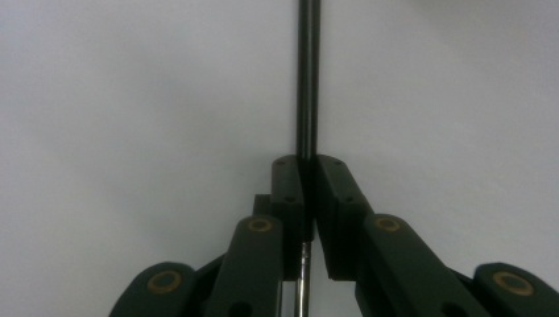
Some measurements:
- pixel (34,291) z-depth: 123 mm
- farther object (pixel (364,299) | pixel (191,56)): Pixel (191,56)
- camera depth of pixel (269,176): 112 mm
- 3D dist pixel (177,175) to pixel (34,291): 84 mm
